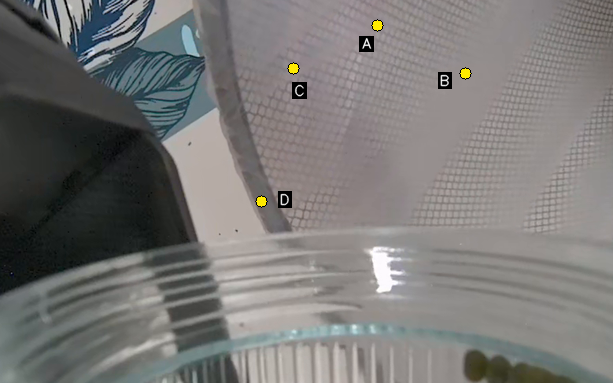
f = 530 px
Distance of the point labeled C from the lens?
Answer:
21.8 centimeters
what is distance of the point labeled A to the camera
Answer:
23.6 centimeters
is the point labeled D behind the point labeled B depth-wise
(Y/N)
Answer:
N
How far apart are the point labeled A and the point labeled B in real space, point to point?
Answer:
6.4 centimeters
